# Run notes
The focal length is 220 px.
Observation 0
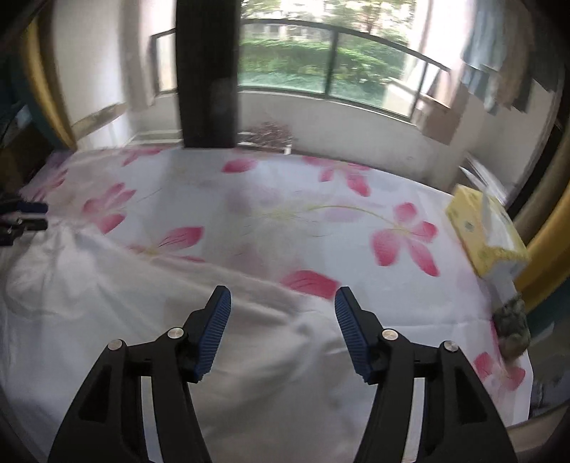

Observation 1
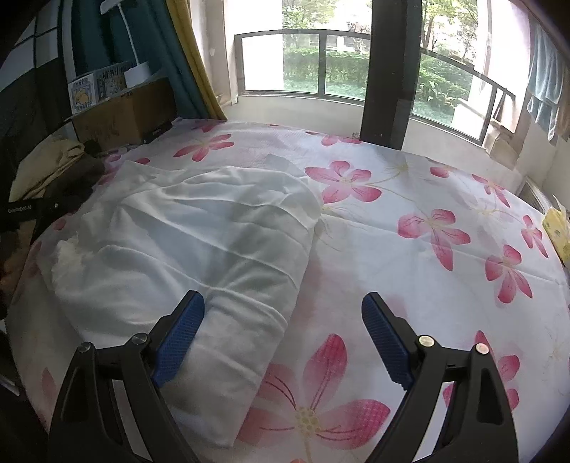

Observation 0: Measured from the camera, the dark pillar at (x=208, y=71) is twenty-six centimetres away.
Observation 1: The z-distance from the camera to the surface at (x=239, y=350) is ten centimetres.
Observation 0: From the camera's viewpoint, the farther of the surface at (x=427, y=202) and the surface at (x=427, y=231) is the surface at (x=427, y=202).
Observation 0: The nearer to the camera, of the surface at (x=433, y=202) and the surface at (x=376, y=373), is the surface at (x=376, y=373).
